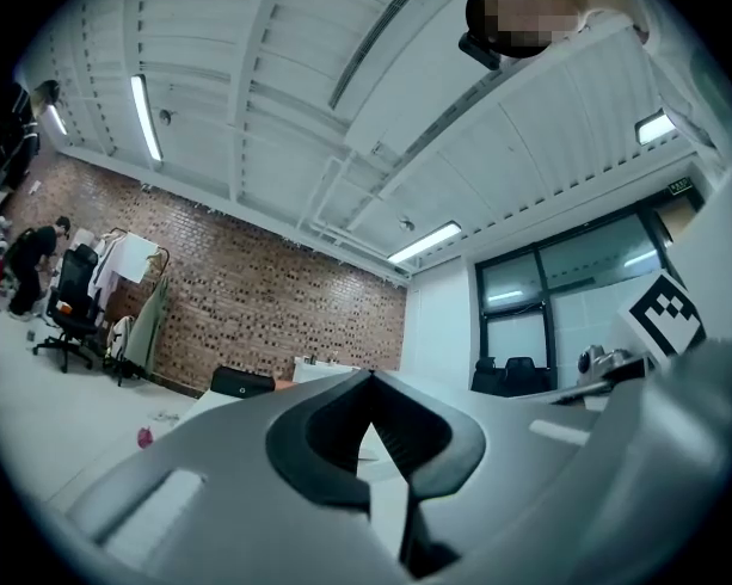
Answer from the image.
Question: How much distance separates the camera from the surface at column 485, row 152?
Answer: It's about 1.26 m away.

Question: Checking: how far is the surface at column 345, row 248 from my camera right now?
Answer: It's 3.00 m away.

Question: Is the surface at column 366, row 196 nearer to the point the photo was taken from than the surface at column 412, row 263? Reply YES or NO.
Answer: YES

